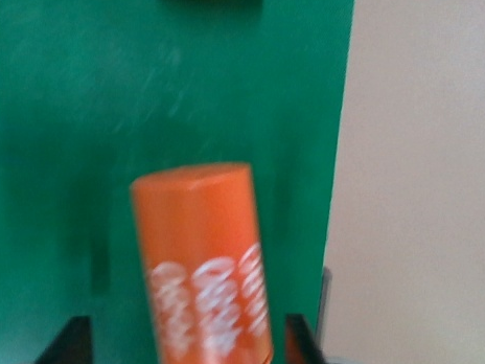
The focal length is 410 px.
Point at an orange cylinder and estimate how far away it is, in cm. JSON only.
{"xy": [194, 211], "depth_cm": 13.4}
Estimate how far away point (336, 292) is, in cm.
28.8
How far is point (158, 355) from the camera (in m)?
0.184
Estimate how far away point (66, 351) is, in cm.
12.7
